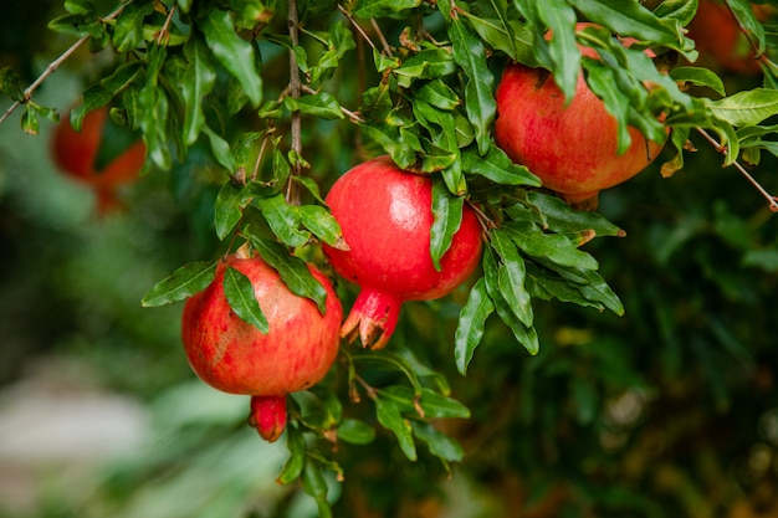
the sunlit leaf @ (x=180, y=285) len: 4.4 centimetres
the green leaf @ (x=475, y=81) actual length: 6.9 centimetres
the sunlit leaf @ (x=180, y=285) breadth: 1.5 centimetres
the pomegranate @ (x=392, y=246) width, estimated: 8.3 centimetres
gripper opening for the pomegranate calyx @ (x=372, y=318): 2.6 centimetres
